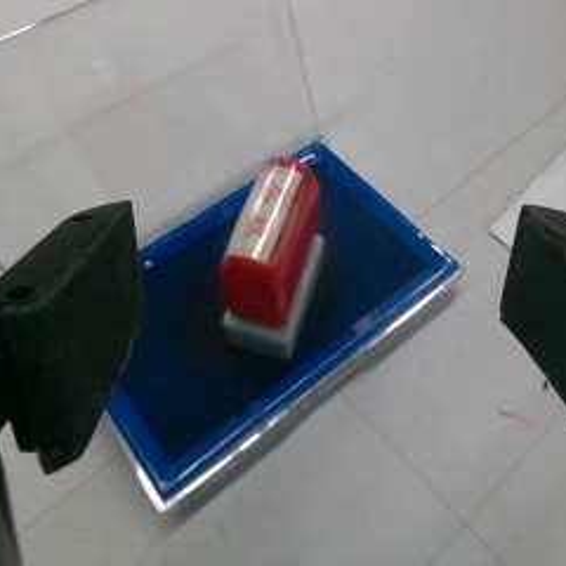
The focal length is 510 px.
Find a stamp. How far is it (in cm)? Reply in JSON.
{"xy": [270, 253], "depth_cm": 14.9}
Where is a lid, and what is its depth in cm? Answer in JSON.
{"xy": [109, 112], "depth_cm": 20.6}
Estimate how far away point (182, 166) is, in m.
0.24
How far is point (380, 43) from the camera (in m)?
0.28
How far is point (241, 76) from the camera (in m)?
0.24
